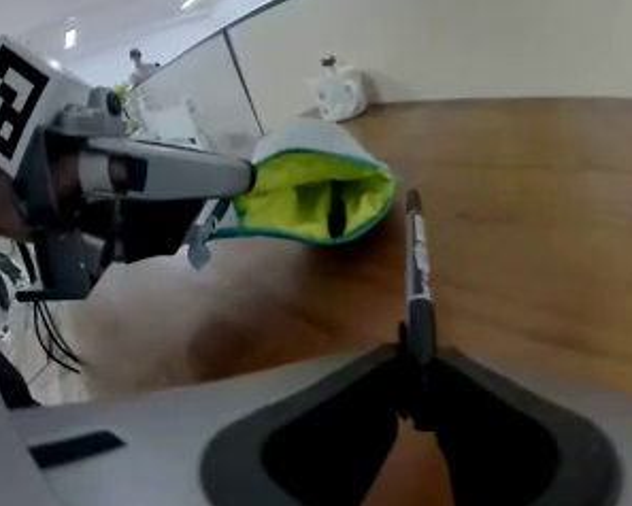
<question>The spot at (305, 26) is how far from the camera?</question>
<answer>Around 0.594 metres</answer>
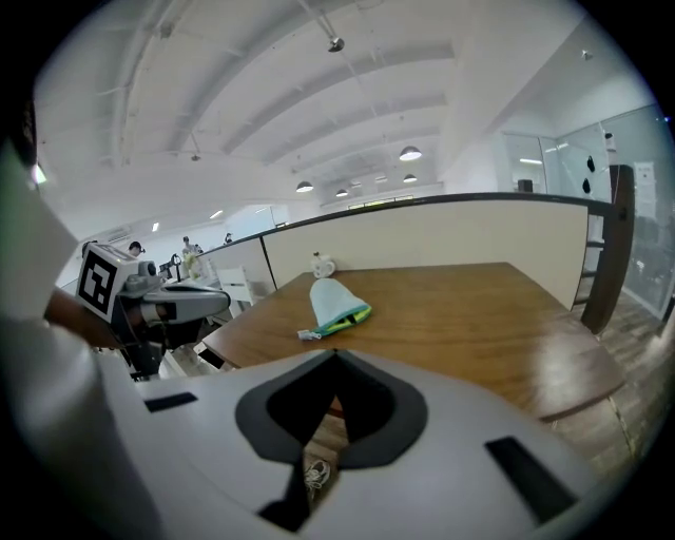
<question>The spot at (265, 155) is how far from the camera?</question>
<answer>Around 3.965 metres</answer>
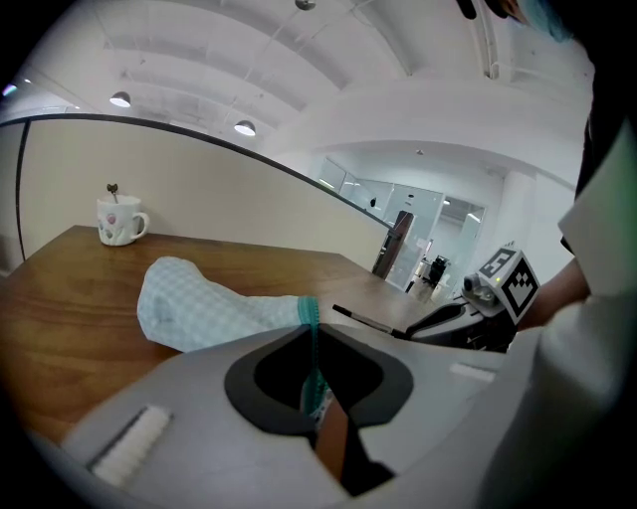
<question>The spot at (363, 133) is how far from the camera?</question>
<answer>Around 2.001 metres</answer>
